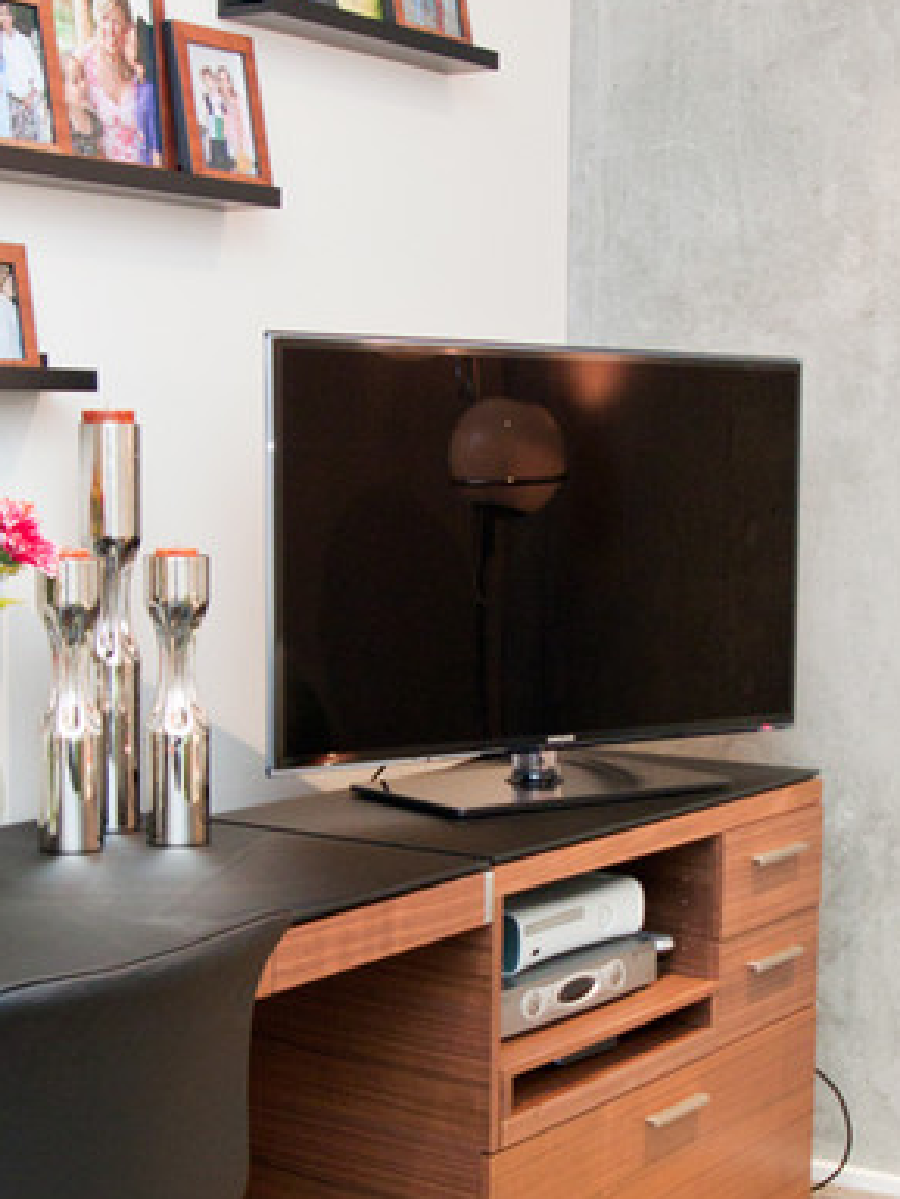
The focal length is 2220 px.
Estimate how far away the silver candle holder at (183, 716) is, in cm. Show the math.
Edges: (178, 549), (178, 848)
Real size ~ 37.4 cm
Size in pixels = 848 - 549 = 299 px
Distance from the camera = focal length * real size / size in pixels = 2220 * 37.4 / 299 = 277.7 cm
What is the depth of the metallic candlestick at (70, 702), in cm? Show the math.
Edges: (70, 549), (72, 856)
Real size ~ 37.1 cm
Size in pixels = sqrt((72 - 70)**2 + (856 - 549)**2) = 307 px
Distance from the camera = focal length * real size / size in pixels = 2220 * 37.1 / 307 = 268.3 cm
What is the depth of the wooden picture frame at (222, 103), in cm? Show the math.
Edges: (206, 26), (229, 182)
Real size ~ 21.9 cm
Size in pixels = sqrt((229 - 206)**2 + (182 - 26)**2) = 158 px
Distance from the camera = focal length * real size / size in pixels = 2220 * 21.9 / 158 = 307.7 cm
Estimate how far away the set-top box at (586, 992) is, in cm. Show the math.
Edges: (501, 1011), (670, 949)
Real size ~ 24.0 cm
Size in pixels = sqrt((670 - 501)**2 + (1011 - 949)**2) = 180 px
Distance from the camera = focal length * real size / size in pixels = 2220 * 24.0 / 180 = 296.0 cm
